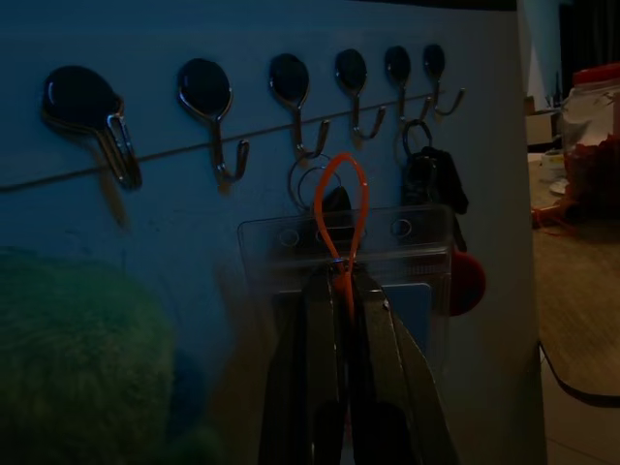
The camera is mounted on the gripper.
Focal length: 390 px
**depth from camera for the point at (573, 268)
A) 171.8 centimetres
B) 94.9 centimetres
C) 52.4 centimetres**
C)

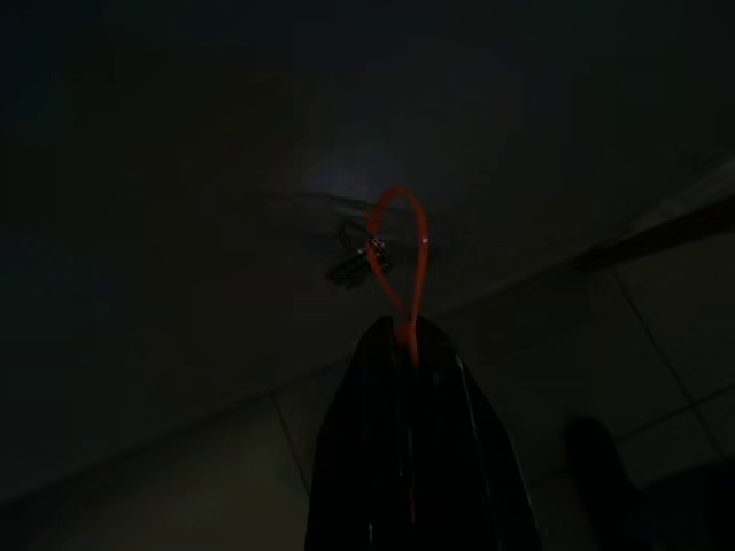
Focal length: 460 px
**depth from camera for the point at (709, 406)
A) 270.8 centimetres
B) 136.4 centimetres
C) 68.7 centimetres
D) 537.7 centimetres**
C)

